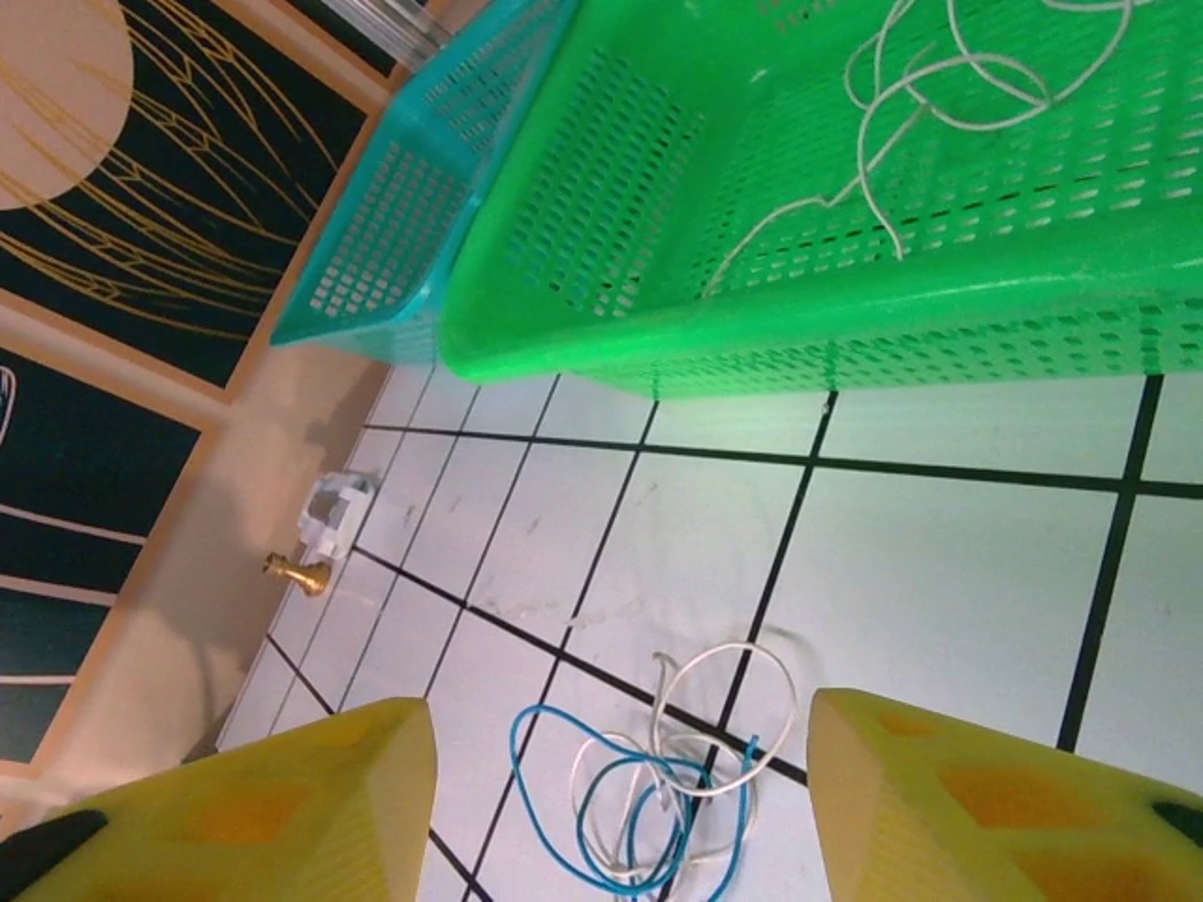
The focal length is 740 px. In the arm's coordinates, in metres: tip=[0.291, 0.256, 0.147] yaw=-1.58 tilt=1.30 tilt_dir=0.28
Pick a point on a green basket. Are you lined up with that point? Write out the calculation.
Green basket: at (687, 117)
Where the gripper would land if it went straight down: (1059, 885)
Gap right in the picture ≈ -0.028 m
Gap up in the picture ≈ 0.352 m
Picture right, in the arm's axes = (cos(yaw), sin(yaw)) = (cos(-1.58), sin(-1.58)) = (-0.009, -1.000)
Picture up, in the arm's axes = (-sin(yaw), cos(yaw)) = (1.000, -0.009)
Move = gap right · picture right + gap up · picture up = -0.028 · (-0.009, -1.000) + 0.352 · (1.000, -0.009) = (0.352, 0.025) m
Goal = tip + move = (0.291, 0.256) + (0.352, 0.025) = (0.643, 0.281) m
Length of the move = √(0.352² + 0.025²) = 0.353 m
Lined up (within 0.02 m)? 0.353 ≥ 0.02, so no
